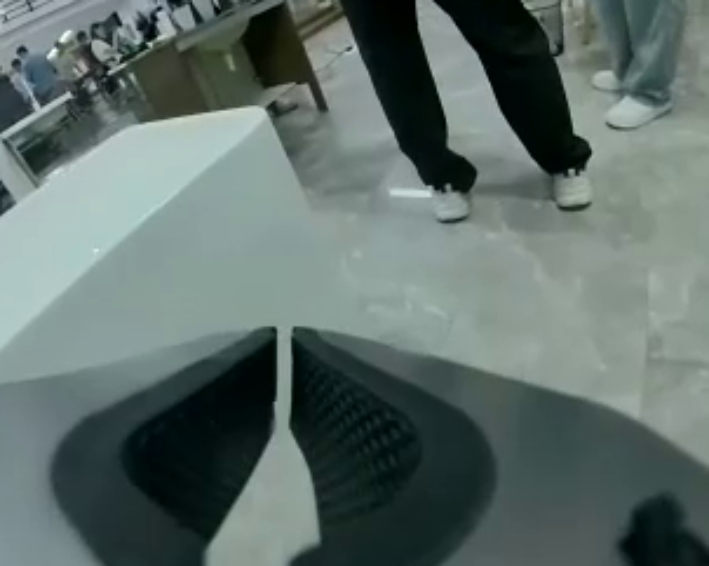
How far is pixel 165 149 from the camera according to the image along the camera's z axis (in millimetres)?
571

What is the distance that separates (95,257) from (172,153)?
268 millimetres

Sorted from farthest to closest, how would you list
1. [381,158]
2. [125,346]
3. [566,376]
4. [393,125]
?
[381,158] > [393,125] > [566,376] > [125,346]

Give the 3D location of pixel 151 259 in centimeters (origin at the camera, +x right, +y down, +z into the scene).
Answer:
(-25.5, -1.8, 41.3)

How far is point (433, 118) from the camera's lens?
0.863 metres

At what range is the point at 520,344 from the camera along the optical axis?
77.4 cm

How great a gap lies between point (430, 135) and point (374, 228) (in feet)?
1.191

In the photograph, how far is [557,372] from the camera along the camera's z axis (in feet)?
2.338

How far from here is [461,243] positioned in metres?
0.993

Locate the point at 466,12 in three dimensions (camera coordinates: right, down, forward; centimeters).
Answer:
(27.0, -55.0, 61.5)

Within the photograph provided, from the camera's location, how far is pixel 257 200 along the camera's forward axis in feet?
1.768

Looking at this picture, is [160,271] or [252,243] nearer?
[160,271]

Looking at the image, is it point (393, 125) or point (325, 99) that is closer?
point (393, 125)

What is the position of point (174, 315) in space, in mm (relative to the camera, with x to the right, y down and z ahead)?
(-242, 56, 466)

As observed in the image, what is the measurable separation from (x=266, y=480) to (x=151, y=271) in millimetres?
530

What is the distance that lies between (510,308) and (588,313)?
16.8 cm

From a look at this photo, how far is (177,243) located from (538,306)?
2.466 feet

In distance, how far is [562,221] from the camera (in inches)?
36.36

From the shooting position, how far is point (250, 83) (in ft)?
5.848

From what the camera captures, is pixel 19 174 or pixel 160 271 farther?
pixel 19 174

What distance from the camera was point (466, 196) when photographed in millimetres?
1029

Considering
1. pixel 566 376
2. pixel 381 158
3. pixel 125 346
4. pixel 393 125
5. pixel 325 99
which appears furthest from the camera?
pixel 325 99

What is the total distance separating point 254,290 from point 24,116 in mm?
3728
